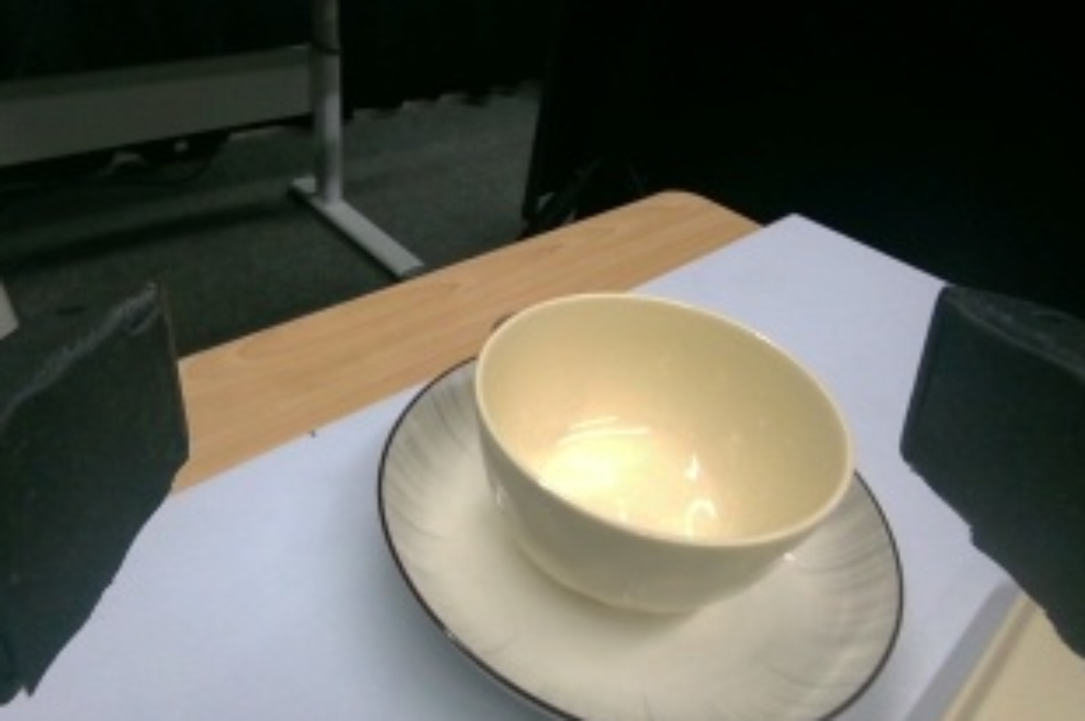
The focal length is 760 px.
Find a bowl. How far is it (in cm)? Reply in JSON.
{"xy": [666, 442], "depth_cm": 30.5}
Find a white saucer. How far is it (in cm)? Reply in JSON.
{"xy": [722, 677], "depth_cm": 23.9}
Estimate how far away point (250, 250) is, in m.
1.685
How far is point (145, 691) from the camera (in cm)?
22.6
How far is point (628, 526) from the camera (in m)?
0.201
